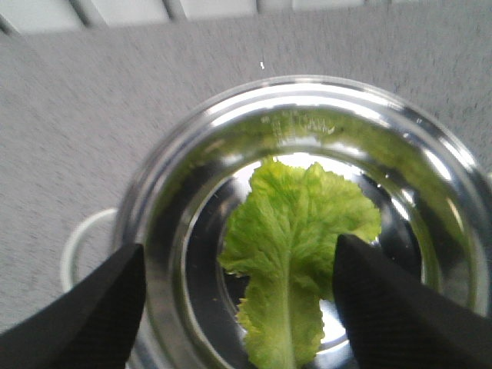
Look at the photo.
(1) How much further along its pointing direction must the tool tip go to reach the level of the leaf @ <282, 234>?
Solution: The leaf @ <282, 234>: 14.2 cm.
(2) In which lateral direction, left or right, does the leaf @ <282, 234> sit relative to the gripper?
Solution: Right, I think.
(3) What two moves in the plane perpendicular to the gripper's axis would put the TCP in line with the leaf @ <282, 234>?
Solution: The gripper should go 3.5 cm to the right and 7.6 cm down.
